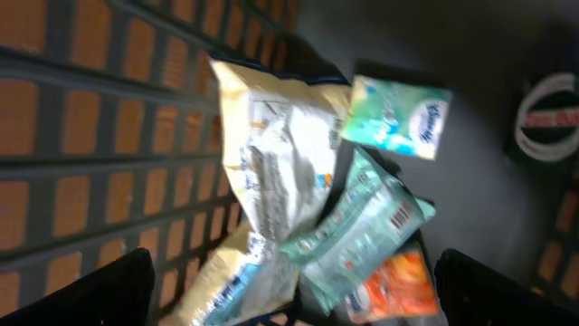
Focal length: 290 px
<question>tool tip to the orange packet, distance please
Measure in cm. Format: JSON</question>
<answer>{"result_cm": 17.3}</answer>
<question>Is it a move to the right to line the TCP up with the pale crinkled bag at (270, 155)? Format: JSON</question>
<answer>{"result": false}</answer>
<question>Robot, how far are your fingertips from the small green pack (cm)? Format: JSON</question>
<answer>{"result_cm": 17.0}</answer>
<question>Along the gripper's forward direction, how far do the fingertips have left to the pale crinkled bag (cm)? Format: JSON</question>
<answer>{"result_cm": 9.6}</answer>
<question>Side of the teal pouch with respect to the end effector: left or right? Format: JSON</question>
<answer>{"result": "right"}</answer>
<question>What's the remaining forward stroke to the teal pouch (cm)? Format: JSON</question>
<answer>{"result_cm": 11.6}</answer>
